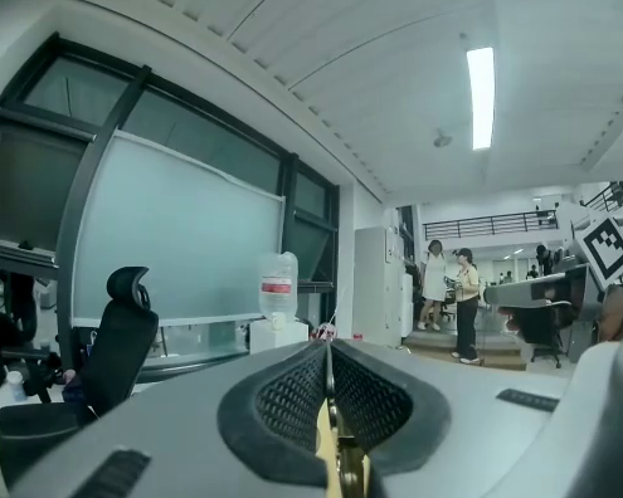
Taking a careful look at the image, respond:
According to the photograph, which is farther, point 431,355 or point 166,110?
point 431,355

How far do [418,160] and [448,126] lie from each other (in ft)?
2.37

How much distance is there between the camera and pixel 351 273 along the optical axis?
7.785ft

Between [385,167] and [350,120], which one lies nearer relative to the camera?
[350,120]

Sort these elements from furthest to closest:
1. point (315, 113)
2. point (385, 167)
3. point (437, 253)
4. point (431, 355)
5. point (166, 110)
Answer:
1. point (437, 253)
2. point (385, 167)
3. point (431, 355)
4. point (315, 113)
5. point (166, 110)

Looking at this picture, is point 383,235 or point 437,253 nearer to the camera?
point 383,235

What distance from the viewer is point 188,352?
1.25m

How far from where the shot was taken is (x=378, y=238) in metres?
2.22

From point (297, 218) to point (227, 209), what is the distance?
78.2 centimetres

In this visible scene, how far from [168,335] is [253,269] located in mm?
880

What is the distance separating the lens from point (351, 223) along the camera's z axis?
2499mm

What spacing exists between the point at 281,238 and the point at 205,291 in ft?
2.86

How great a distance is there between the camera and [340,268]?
2485 millimetres

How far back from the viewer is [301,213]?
206.2cm

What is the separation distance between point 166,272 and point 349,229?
207.3 centimetres

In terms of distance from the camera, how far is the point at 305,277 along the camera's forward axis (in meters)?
2.49

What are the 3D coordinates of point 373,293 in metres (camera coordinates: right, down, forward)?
(0.725, 0.529, 2.143)

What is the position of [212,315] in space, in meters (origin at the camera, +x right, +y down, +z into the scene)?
(-0.785, 0.518, 1.368)

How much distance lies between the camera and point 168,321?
1.10 m

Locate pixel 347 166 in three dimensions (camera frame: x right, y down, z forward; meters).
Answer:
(0.482, -1.107, 2.401)

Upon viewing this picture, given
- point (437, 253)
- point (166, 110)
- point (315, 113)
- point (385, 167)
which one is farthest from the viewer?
point (437, 253)

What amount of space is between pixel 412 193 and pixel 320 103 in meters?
2.34

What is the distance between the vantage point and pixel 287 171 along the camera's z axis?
6.692 ft
